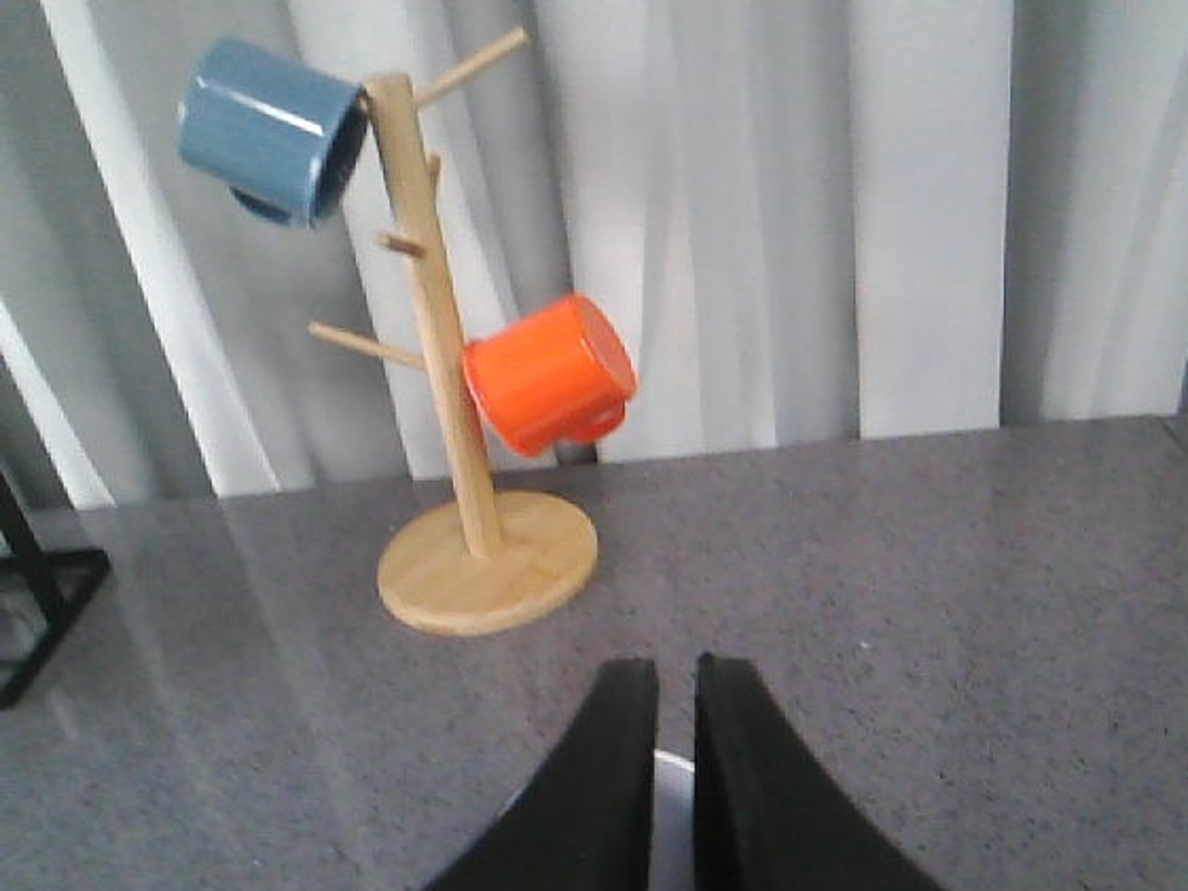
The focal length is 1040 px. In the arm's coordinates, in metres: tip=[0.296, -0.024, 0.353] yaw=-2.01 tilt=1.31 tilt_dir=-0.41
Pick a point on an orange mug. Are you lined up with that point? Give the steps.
Orange mug: at (553, 379)
Where the gripper would land if it went straight down: (697, 769)
Error right in the picture ~ -0.084 m
Error up in the picture ~ 0.393 m
Picture right, in the arm's axes = (cos(yaw), sin(yaw)) = (cos(-2.01), sin(-2.01)) = (-0.425, -0.905)
Picture up, in the arm's axes = (-sin(yaw), cos(yaw)) = (0.905, -0.425)
Move = error right * picture right + error up * picture up = -0.084 * (-0.425, -0.905) + 0.393 * (0.905, -0.425) = (0.391, -0.091) m
New position = tip + move = (0.296, -0.024) + (0.391, -0.091) = (0.687, -0.115) m
Length of the move = sqrt(0.391**2 + (-0.091)**2) = 0.401 m
Lined up (within 0.02 m)? 0.401 >= 0.02, so no
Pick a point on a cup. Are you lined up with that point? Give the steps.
Cup: at (270, 125)
Where the gripper would land if it went straight down: (697, 769)
Error right in the picture ~ -0.191 m
Error up in the picture ~ 0.406 m
Picture right, in the arm's axes = (cos(yaw), sin(yaw)) = (cos(-2.01), sin(-2.01)) = (-0.425, -0.905)
Picture up, in the arm's axes = (-sin(yaw), cos(yaw)) = (0.905, -0.425)
Move = error right * picture right + error up * picture up = -0.191 * (-0.425, -0.905) + 0.406 * (0.905, -0.425) = (0.449, 0.000) m
New position = tip + move = (0.296, -0.024) + (0.449, 0.000) = (0.745, -0.024) m
Length of the move = sqrt(0.449**2 + 0.000**2) = 0.449 m
Lined up (within 0.02 m)? 0.449 >= 0.02, so no
